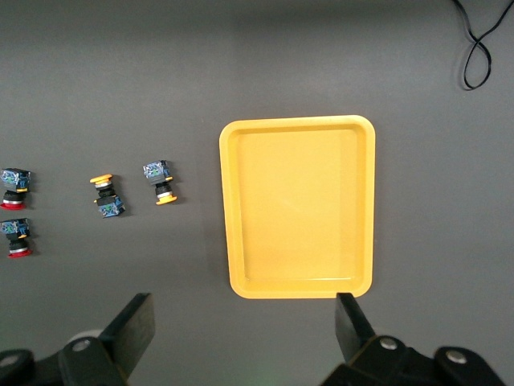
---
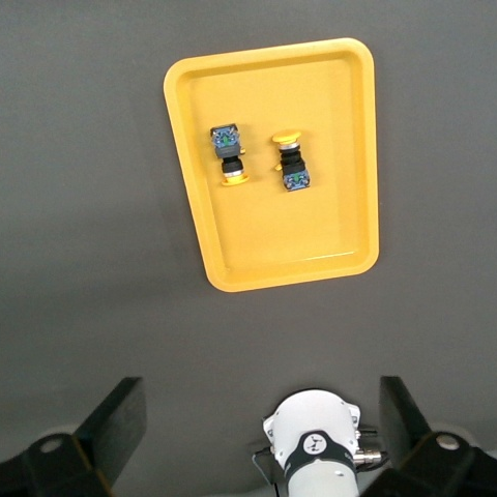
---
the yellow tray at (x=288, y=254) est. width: 26 centimetres.
